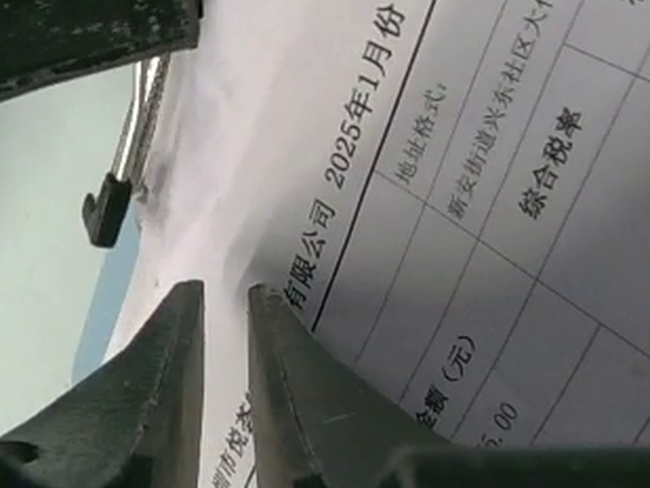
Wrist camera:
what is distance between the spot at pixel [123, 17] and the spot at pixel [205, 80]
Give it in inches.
Somewhere around 0.9 in.

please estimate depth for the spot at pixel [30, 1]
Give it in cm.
Approximately 12.5 cm.

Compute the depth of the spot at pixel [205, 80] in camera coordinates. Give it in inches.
The camera is 6.0 in from the spot at pixel [205, 80].

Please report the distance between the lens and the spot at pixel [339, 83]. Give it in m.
It's roughly 0.129 m from the lens.

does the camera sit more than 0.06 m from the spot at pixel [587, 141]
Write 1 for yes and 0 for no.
1

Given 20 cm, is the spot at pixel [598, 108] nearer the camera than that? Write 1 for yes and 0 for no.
1

